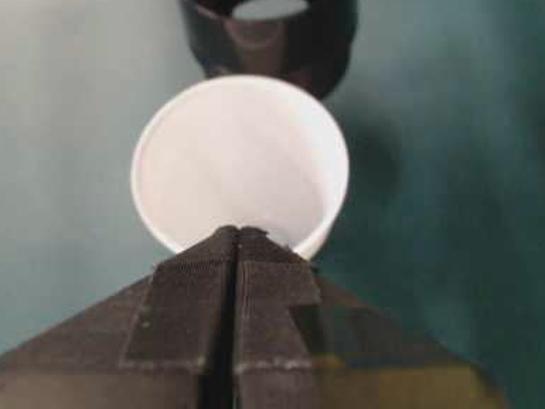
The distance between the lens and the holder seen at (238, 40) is 33.7 cm.
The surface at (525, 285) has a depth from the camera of 36.0 cm.
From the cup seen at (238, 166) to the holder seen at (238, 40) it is 5.7 cm.
